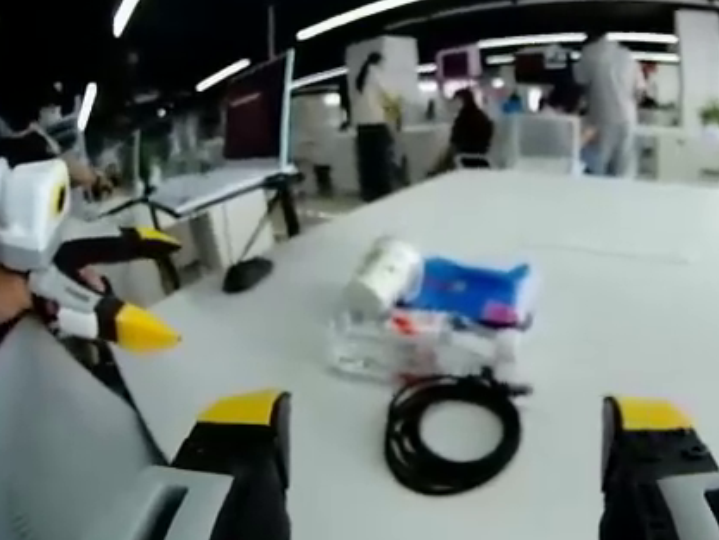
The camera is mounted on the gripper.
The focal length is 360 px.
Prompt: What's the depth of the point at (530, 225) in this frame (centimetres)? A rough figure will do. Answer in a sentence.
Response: The point at (530, 225) sits about 63 centimetres away.

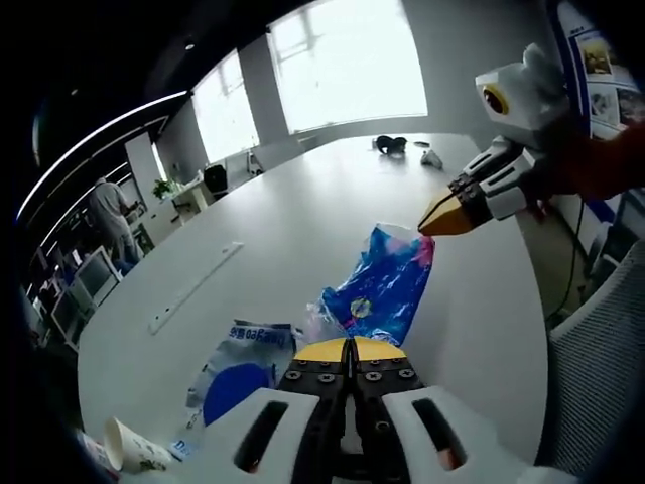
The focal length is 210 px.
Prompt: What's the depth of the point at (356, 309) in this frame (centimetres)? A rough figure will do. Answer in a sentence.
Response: The point at (356, 309) sits about 16 centimetres away.

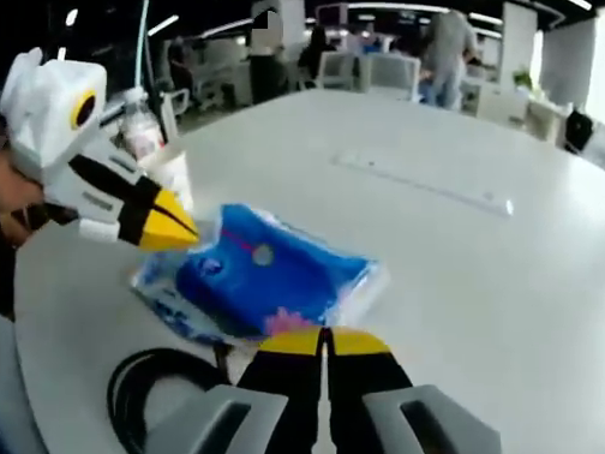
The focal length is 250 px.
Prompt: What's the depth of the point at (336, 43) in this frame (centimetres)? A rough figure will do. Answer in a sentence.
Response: The point at (336, 43) sits about 265 centimetres away.

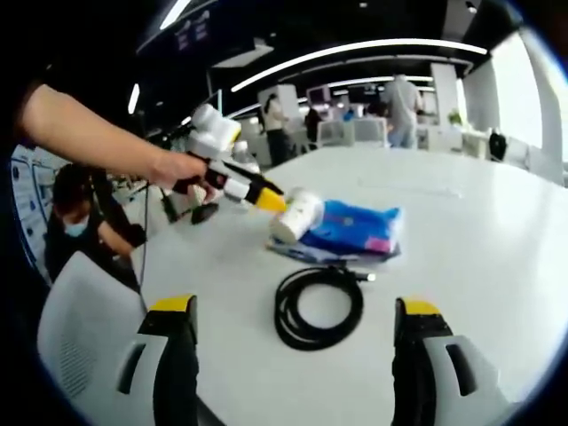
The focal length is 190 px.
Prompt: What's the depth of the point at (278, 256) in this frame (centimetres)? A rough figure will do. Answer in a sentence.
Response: The point at (278, 256) sits about 30 centimetres away.

